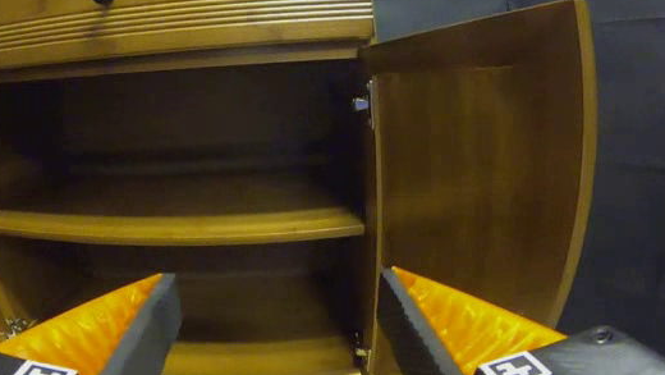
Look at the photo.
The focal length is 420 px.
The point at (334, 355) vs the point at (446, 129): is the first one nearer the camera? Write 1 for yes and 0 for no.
0
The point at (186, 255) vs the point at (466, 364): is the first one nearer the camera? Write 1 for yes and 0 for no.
0
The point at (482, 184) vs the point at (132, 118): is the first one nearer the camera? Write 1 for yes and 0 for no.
1
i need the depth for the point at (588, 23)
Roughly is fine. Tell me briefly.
The camera is 15 cm from the point at (588, 23).
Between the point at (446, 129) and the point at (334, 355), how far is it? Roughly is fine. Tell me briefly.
47 cm
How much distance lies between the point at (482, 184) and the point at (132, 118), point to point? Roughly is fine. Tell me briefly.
72 cm
